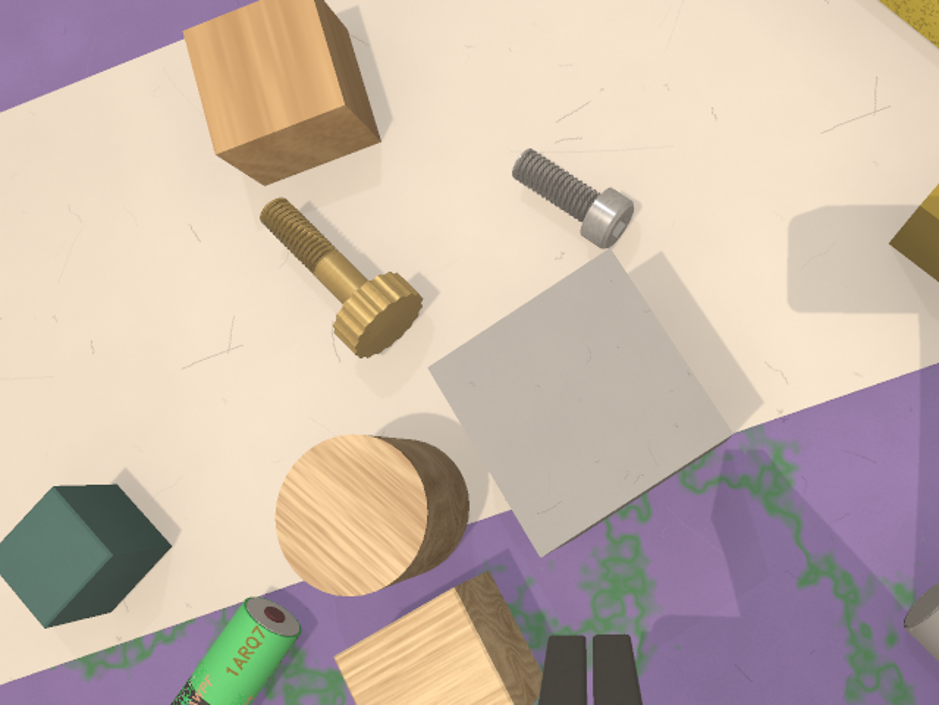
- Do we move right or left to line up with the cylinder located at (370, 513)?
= left
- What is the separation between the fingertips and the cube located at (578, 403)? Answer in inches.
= 3.8
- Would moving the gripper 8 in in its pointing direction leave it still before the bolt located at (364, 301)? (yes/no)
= No.
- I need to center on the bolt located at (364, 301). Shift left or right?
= left
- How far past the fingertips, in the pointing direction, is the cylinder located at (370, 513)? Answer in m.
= 0.097
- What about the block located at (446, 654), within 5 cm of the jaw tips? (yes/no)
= No.
